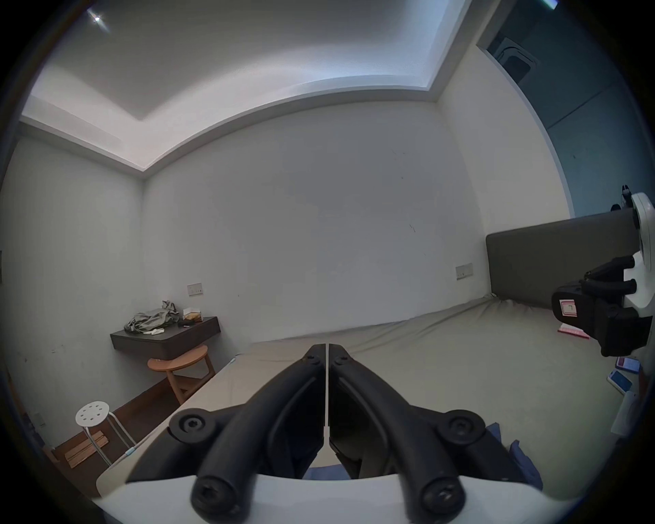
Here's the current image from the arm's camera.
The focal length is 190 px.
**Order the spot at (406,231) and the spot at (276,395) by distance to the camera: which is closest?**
The spot at (276,395).

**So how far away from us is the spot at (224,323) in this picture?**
About 4.6 feet.

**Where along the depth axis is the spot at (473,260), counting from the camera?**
About 4.2 feet.

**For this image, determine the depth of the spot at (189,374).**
About 4.6 feet.

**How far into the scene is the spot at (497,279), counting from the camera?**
About 3.7 feet.

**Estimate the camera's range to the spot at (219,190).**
About 4.6 feet.

